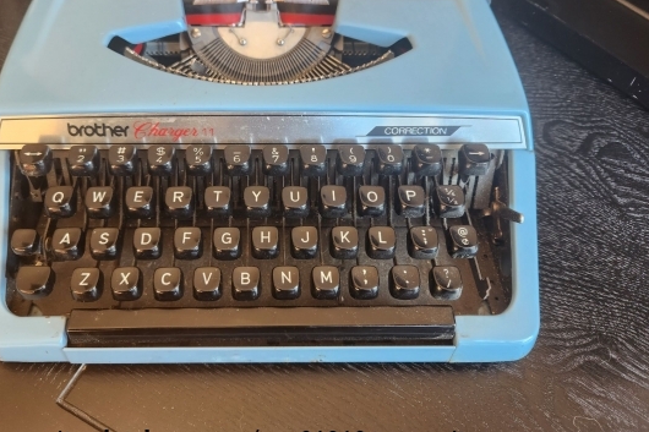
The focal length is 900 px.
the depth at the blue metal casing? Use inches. 19.7 inches.
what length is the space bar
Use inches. 7.8 inches.
